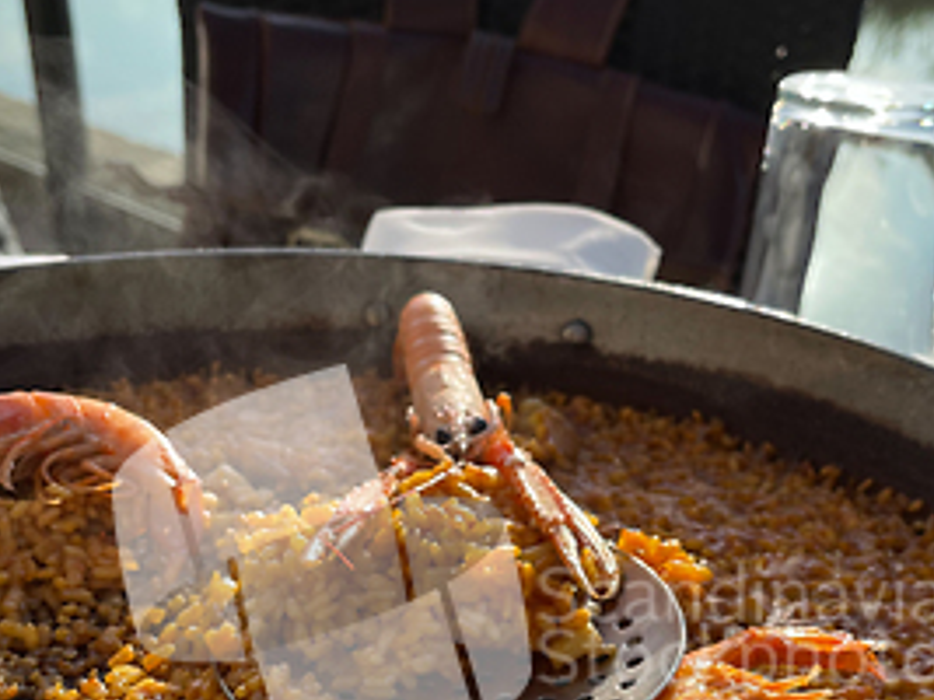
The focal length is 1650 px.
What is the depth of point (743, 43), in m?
0.92
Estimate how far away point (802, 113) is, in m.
0.68
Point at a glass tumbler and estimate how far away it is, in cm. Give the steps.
Pixel: (858, 208)
Endpoints: (855, 334), (862, 78)
Size in pixels = √((862 − 855)² + (334 − 78)²) = 256 px
True size ≈ 10.6 cm
Depth = focal length × true size / size in pixels = 1650 × 10.6 / 256 = 68.3 cm
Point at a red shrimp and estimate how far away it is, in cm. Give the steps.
Pixel: (470, 442)
Endpoints: (397, 337), (606, 596)
Size in pixels = √((606 − 397)² + (596 − 337)²) = 333 px
True size ≈ 10.6 cm
Depth = focal length × true size / size in pixels = 1650 × 10.6 / 333 = 52.5 cm
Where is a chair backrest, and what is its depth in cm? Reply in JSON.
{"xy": [659, 29], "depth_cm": 94.1}
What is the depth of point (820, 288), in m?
0.70
